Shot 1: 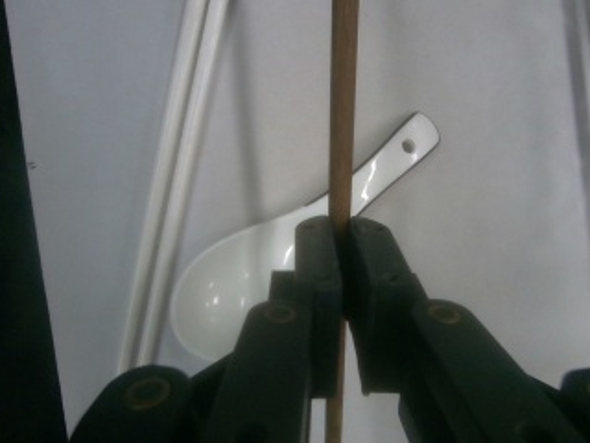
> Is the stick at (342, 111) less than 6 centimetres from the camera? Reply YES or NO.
NO
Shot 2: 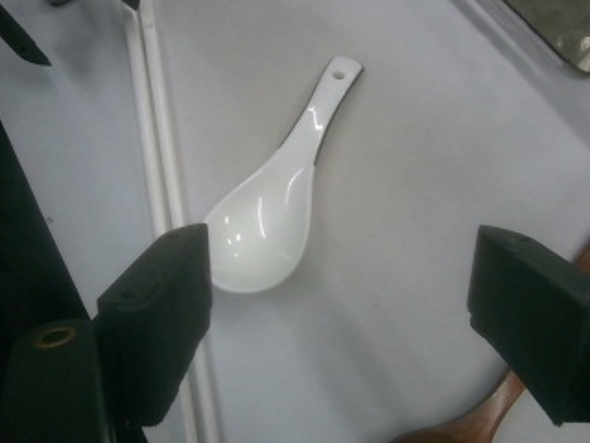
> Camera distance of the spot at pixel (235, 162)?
Approx. 19.1 centimetres
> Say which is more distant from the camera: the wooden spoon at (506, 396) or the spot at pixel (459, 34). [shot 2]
The spot at pixel (459, 34)
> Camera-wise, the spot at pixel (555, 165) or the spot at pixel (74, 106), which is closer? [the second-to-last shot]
The spot at pixel (74, 106)
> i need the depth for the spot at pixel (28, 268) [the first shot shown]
Approx. 17.5 centimetres
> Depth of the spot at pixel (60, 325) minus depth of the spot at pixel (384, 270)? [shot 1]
Approx. 8.3 centimetres
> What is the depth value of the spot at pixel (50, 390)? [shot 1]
Approx. 17.2 centimetres
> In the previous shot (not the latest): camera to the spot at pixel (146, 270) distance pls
Approx. 16.1 centimetres
